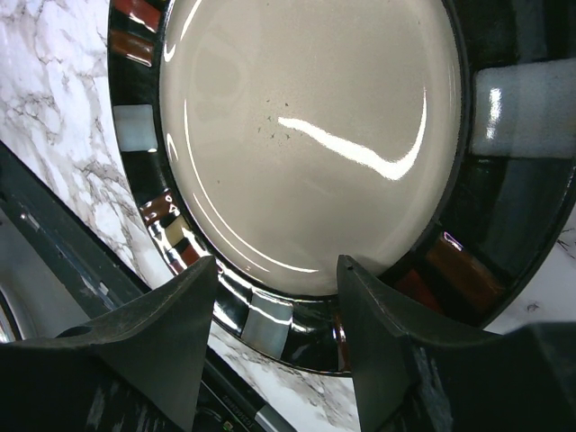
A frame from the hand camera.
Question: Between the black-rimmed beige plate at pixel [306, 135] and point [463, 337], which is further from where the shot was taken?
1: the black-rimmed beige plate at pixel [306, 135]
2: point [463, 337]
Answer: 1

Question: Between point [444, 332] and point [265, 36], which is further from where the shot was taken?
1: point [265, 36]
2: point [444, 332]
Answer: 1

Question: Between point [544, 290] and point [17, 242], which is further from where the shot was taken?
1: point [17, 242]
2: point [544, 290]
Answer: 1

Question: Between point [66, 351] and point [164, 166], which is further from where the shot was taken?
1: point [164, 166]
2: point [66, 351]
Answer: 1

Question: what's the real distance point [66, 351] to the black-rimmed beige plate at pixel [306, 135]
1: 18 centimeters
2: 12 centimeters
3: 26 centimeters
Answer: 2

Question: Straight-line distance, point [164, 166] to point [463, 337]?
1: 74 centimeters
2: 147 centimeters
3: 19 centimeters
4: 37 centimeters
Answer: 3

